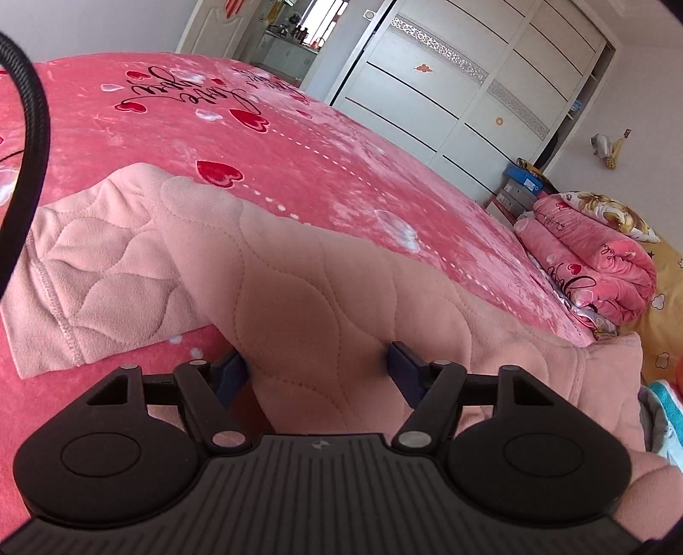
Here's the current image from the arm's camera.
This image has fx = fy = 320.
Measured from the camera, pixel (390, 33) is 1.60 m away.
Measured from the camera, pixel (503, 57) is 1.52 m away.
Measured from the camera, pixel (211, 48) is 1.80 m away.
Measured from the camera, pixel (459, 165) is 2.04 m away.
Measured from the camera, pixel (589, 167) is 1.43 m away.
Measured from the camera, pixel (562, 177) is 1.69 m away.
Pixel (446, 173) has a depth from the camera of 2.09 m.
